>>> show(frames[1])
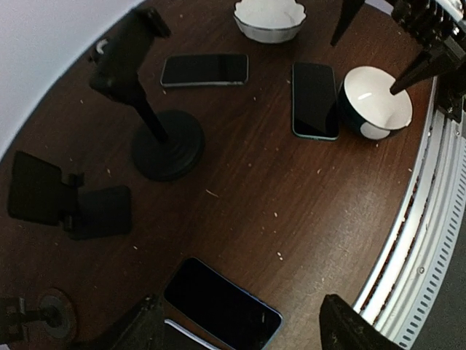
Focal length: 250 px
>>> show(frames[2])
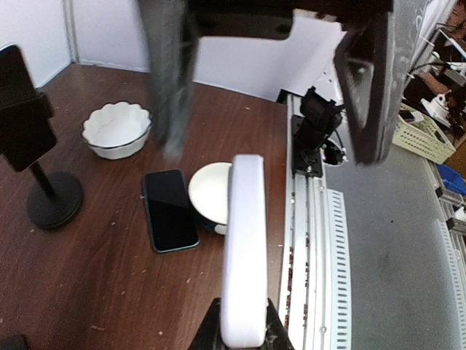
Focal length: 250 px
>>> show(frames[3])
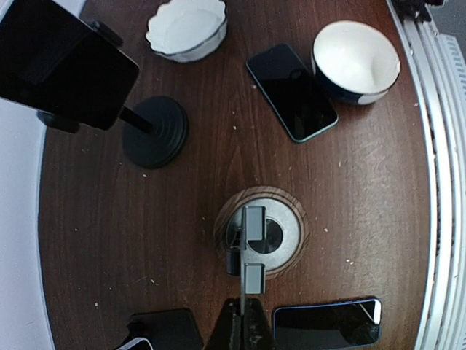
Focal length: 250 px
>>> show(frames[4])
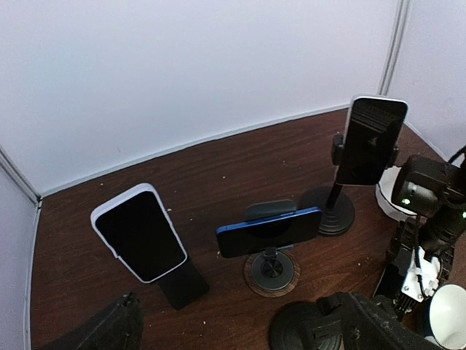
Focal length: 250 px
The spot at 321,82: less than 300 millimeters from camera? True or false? False
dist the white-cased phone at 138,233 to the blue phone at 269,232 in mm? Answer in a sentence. I get 168 millimeters.
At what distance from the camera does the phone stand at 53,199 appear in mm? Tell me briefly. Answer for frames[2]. Roughly 327 millimeters.
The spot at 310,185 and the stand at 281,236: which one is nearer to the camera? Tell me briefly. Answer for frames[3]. Closer: the stand at 281,236
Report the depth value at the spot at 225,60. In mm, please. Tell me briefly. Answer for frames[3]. Approximately 346 millimeters.
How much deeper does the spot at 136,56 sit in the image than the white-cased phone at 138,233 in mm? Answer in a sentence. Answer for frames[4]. The spot at 136,56 is 185 millimeters farther back.
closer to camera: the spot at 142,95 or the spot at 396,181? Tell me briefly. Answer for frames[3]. The spot at 396,181, it seems.
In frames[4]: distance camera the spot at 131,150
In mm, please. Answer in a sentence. I'd estimate 587 millimeters.
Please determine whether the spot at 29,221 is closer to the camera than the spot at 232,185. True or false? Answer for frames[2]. False
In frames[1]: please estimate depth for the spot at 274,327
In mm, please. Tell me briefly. Looks like 265 millimeters.
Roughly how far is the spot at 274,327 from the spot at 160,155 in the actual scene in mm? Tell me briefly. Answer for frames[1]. ~273 millimeters
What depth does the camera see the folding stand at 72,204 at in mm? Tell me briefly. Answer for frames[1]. Looks like 244 millimeters.
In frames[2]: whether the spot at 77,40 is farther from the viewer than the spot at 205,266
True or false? True
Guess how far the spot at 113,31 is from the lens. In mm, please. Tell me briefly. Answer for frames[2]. 577 millimeters.
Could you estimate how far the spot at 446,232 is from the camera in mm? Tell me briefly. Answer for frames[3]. About 259 millimeters from the camera.
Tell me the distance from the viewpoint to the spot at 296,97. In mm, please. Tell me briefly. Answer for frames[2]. Approximately 700 millimeters.
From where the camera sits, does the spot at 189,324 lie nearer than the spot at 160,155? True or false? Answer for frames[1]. True
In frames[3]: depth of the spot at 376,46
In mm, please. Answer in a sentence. The depth is 257 millimeters.
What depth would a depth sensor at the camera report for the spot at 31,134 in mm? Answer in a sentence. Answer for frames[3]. The spot at 31,134 sits about 401 millimeters away.
